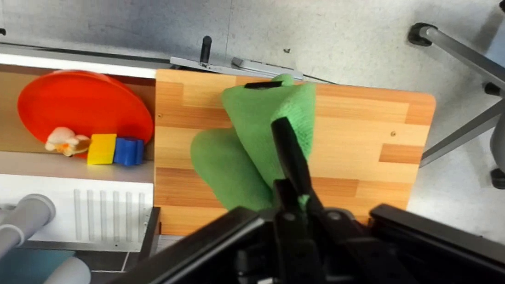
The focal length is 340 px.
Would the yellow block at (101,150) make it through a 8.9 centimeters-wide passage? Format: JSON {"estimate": true}
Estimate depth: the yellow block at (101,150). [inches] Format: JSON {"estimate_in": 21.2}
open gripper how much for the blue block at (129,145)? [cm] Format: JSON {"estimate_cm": 4.3}
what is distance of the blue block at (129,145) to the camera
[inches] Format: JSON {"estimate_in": 20.8}
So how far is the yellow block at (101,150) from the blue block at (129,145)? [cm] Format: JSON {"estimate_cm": 4.9}
